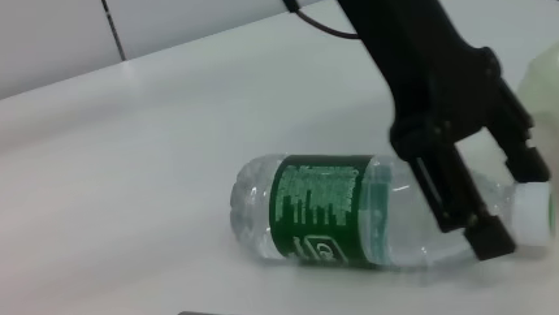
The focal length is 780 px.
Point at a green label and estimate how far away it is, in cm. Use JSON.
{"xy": [315, 191], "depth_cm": 42.4}
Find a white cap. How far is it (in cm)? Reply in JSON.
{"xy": [532, 207], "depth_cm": 39.7}
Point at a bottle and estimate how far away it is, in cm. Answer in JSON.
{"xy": [356, 211], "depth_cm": 41.4}
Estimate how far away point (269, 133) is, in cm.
62.2
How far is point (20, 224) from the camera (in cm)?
55.7
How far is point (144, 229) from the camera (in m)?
0.521
